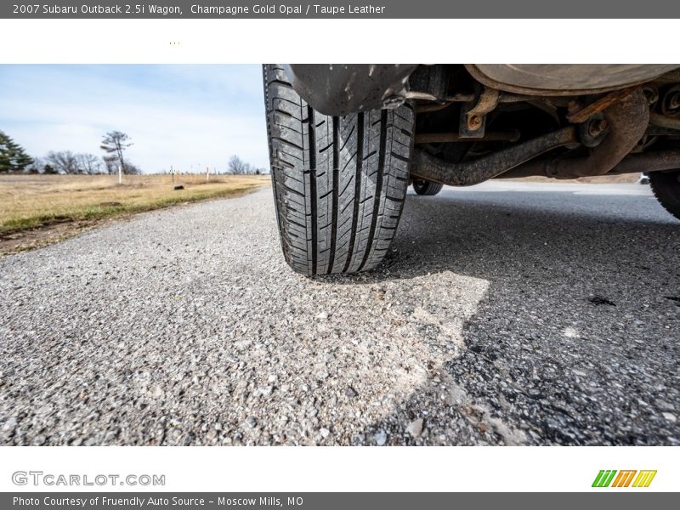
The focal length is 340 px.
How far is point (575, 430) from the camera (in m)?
0.39
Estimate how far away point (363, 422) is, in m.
0.41
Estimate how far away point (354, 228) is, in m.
0.64
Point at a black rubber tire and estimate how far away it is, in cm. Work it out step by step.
Position in the image: (335, 179)
Edges: (279, 65), (357, 271)
Span in the image = √((357 - 279)² + (271 - 65)²) = 220 px
Physical span ≈ 37.5 cm
Depth = focal length · physical span / span in the image = 340 · 37.5 / 220 = 58.0 cm
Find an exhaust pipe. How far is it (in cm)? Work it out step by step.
Position in the image: (525, 153)
Edges: (413, 175), (646, 127)
Span in the image = √((646 - 413)² + (175 - 127)²) = 238 px
Physical span ≈ 48.6 cm
Depth = focal length · physical span / span in the image = 340 · 48.6 / 238 = 69.4 cm
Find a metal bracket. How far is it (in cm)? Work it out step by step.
Position in the image: (477, 114)
Edges: (462, 138), (493, 88)
Span in the image = √((493 - 462)² + (138 - 88)²) = 59 px
Physical span ≈ 9.6 cm
Depth = focal length · physical span / span in the image = 340 · 9.6 / 59 = 55.3 cm
